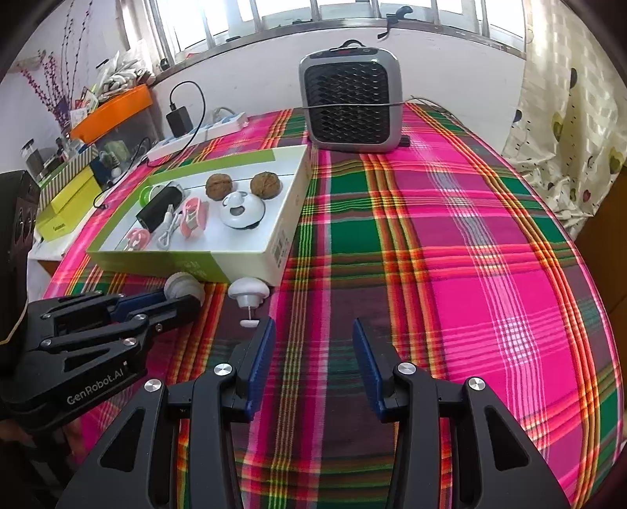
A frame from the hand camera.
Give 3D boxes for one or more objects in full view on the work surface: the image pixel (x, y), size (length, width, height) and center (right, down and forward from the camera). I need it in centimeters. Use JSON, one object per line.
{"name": "white mushroom-shaped knob", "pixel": [250, 292], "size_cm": [2.4, 1.5, 2.1], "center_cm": [-3.8, 2.7, 14.5]}

